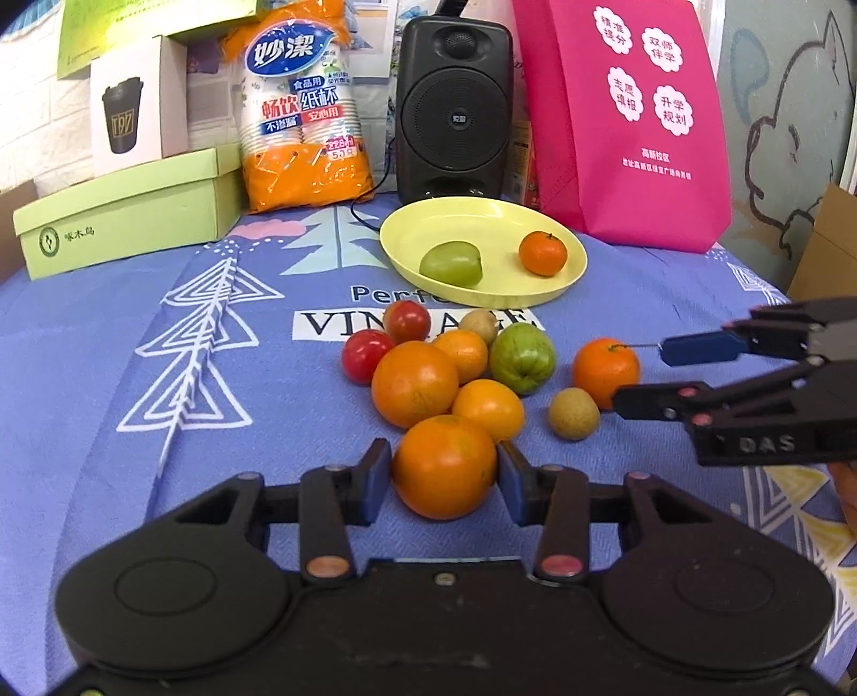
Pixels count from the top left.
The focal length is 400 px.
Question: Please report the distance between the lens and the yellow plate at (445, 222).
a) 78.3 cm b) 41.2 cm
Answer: b)

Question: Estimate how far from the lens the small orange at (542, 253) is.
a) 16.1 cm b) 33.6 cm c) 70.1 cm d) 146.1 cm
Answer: b)

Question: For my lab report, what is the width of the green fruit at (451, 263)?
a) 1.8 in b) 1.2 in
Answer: a)

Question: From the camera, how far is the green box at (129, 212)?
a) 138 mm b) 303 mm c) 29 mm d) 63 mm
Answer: b)

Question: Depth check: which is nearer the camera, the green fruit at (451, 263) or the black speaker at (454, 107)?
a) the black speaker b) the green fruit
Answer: b)

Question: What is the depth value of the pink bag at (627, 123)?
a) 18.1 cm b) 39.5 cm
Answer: b)

